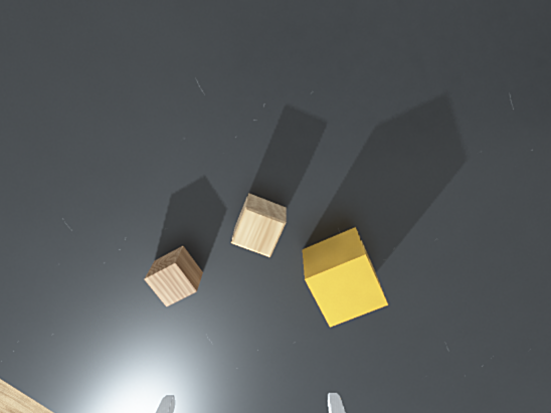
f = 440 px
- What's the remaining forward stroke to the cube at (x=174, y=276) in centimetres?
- 19.0 cm
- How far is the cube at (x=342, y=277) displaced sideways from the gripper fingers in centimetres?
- right 5.3 cm
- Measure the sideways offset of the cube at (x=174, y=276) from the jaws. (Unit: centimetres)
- left 7.3 cm
